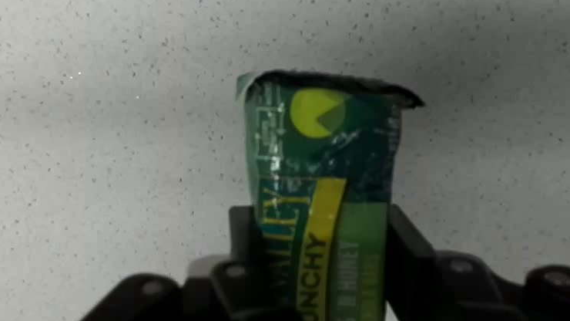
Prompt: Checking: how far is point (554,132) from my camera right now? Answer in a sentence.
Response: That's 40.3 cm.

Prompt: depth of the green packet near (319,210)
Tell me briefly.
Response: Maybe 14.4 cm.

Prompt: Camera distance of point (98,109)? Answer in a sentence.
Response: It's 37.9 cm away.

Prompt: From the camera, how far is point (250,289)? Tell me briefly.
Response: Approximately 11.6 cm.

